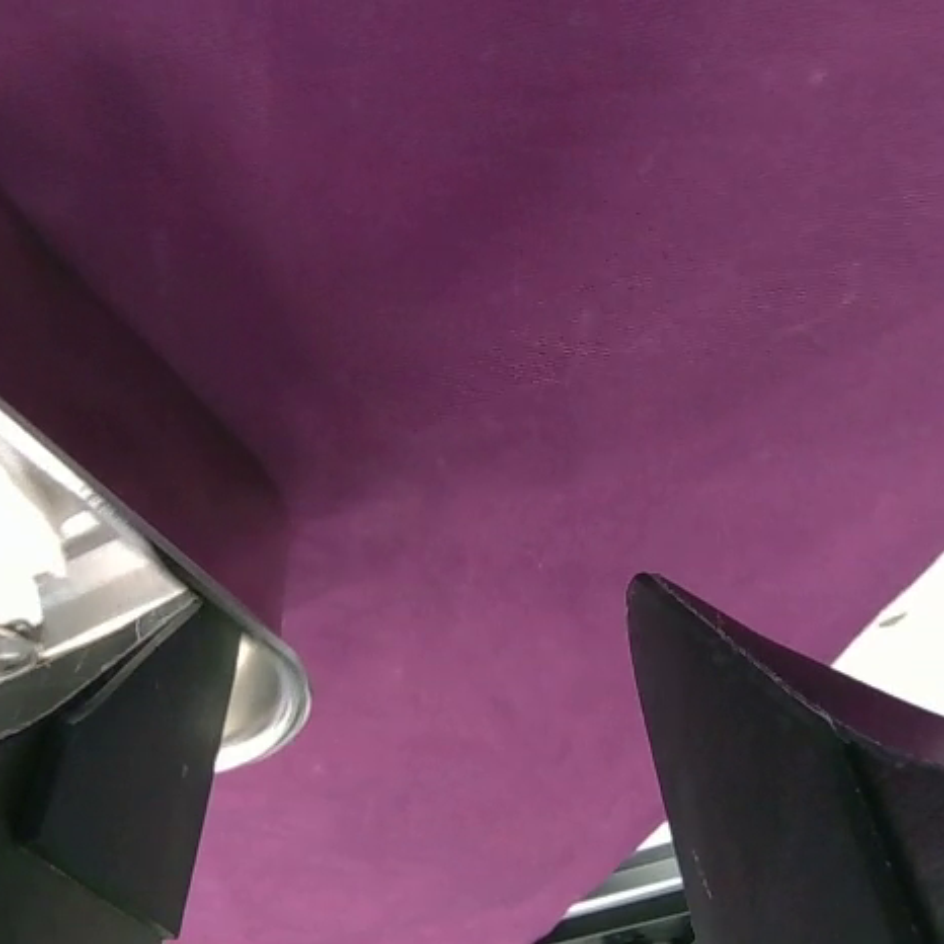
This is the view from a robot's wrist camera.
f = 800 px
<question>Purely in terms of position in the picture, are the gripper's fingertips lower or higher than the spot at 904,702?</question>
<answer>Higher</answer>
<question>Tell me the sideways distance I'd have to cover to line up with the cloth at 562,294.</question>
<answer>Right by 0.9 inches</answer>
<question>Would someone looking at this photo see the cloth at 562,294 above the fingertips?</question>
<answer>Yes</answer>
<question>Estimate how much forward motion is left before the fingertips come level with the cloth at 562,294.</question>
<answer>1.3 inches</answer>
